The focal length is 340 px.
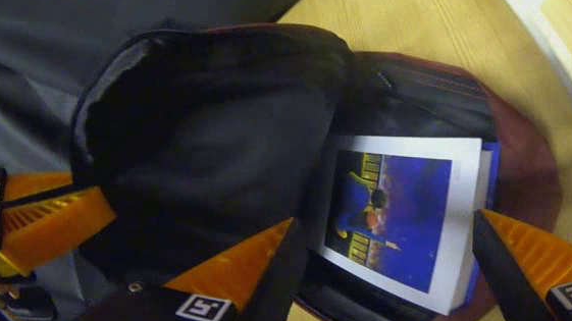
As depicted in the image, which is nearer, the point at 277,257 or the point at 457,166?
the point at 277,257

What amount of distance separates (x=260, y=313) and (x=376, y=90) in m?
0.251

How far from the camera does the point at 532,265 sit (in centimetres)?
8.4

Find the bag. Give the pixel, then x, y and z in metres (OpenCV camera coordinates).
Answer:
(524, 170), at (0.171, 0.018, 0.195)

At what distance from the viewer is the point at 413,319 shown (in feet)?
0.889

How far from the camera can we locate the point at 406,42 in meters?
0.346

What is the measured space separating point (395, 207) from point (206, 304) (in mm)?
214

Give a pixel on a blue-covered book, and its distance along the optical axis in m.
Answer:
(397, 216), 0.265 m

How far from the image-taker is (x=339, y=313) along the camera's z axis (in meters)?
0.313

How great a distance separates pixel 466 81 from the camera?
0.219 meters

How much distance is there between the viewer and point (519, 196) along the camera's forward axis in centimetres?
19.8

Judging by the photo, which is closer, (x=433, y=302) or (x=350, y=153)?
(x=433, y=302)

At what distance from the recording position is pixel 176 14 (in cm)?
54.0

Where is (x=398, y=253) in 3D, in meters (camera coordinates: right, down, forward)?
(0.089, 0.094, 0.260)

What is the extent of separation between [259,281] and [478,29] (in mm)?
325

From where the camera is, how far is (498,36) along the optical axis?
0.806ft

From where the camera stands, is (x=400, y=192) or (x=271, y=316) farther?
(x=400, y=192)

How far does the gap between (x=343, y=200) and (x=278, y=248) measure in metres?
0.203

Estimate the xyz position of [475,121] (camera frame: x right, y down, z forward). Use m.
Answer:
(0.151, -0.030, 0.229)
